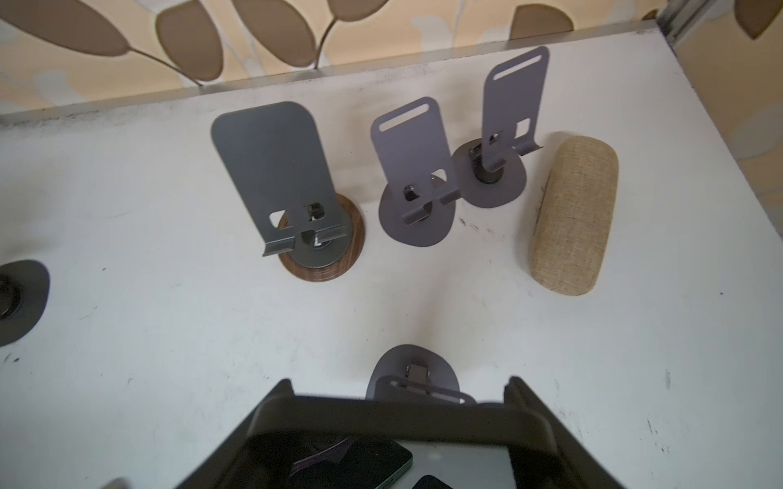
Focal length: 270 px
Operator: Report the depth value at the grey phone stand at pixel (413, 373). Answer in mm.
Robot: 243 mm
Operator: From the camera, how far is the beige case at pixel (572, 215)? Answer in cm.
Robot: 25.8 cm
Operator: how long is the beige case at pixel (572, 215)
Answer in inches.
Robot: 6.2 in
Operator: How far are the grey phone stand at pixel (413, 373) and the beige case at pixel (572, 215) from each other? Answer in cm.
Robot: 19.9 cm
